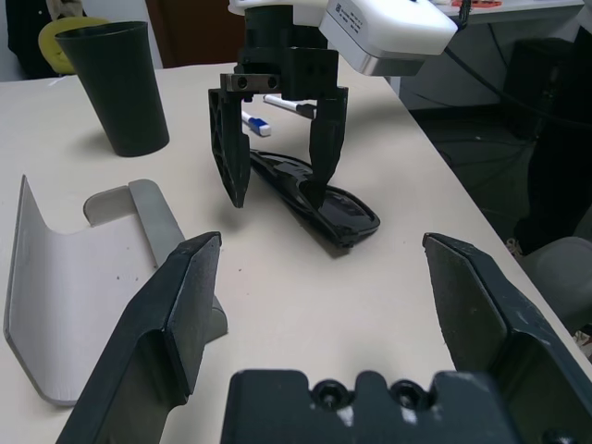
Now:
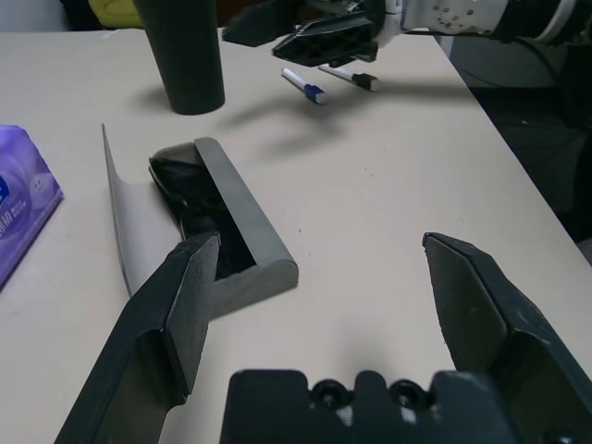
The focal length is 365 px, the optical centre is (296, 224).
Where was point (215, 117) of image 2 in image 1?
[159, 157]
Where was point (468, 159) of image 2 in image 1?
[410, 180]
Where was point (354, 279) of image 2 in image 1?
[295, 317]
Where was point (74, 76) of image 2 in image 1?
[13, 125]
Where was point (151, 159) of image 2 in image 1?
[84, 206]
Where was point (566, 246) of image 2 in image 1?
[507, 260]
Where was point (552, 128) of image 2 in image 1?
[504, 141]
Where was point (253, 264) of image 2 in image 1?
hidden
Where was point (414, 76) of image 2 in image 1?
[358, 102]
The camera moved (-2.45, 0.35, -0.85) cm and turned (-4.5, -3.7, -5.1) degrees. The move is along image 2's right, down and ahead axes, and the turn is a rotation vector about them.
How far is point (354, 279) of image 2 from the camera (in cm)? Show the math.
Same point in image 1: (295, 317)
Lens distortion: small
Corrected for the turn = (295, 317) rotated by (4.5, 3.7, 5.1) degrees = (312, 288)
Parallax in x = 312 - 354 = -42 px
Pixels from centre = 312 - 296 = 16 px
Depth = (focal length * move right - pixels from centre * move ahead) / parallax = (365 * (-2.45) - 16 * (-0.85)) / (-42) = (-894.25 - (-13.6)) / (-42) = -880.65 / (-42) = 21.0 cm
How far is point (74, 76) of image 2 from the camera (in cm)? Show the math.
Same point in image 1: (13, 125)
Lens distortion: small
Corrected for the turn = (13, 125) rotated by (4.5, 3.7, 5.1) degrees = (53, 75)
Parallax in x = 53 - 74 = -21 px
Pixels from centre = 53 - 296 = -243 px
Depth = (focal length * move right - pixels from centre * move ahead) / parallax = (365 * (-2.45) - (-243) * (-0.85)) / (-21) = (-894.25 - 206.55) / (-21) = -1100.8 / (-21) = 52.4 cm
